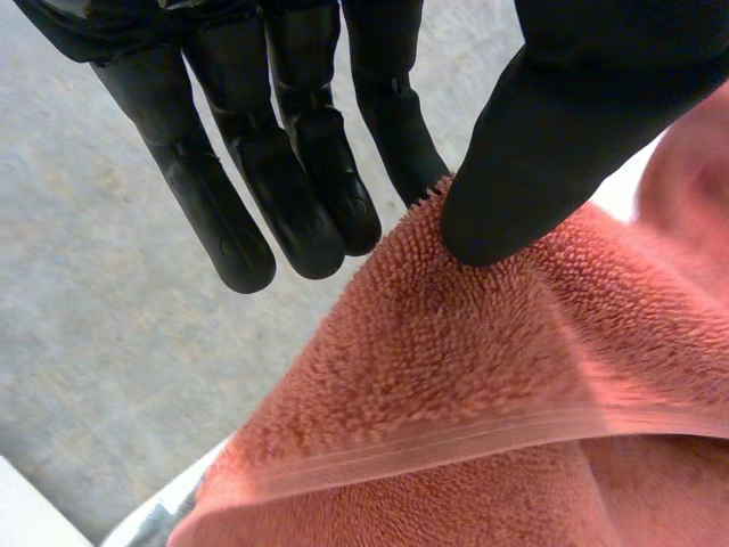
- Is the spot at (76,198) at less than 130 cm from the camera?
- yes
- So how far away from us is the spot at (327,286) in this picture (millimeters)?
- 743 mm
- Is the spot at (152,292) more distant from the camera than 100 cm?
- no
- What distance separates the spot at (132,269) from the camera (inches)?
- 25.2 in
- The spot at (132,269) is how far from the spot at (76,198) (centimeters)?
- 11.9 cm
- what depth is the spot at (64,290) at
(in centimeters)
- 61.2 cm
